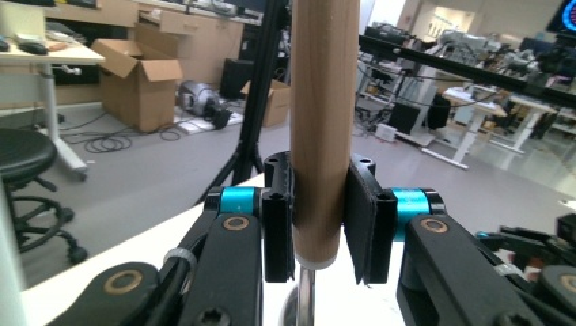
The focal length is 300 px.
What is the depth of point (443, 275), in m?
0.056
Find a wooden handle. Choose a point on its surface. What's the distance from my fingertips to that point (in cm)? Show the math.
Where the fingertips would meet: at (313, 182), depth ≈ 11.4 cm
Wooden handle: at (325, 23), depth ≈ 7.9 cm
Ahead = object depth − fingertip depth = 7.9 − 11.4 = -3.5 cm
Right of the fingertips ≈ 0.0 cm
Down from the fingertips ≈ -4.5 cm
Distance = √(ahead² + right² + down²) = √((-3.5)² + 0.0² + (-4.5)²) = 5.7 cm
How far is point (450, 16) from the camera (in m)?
4.707
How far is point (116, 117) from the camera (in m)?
2.219
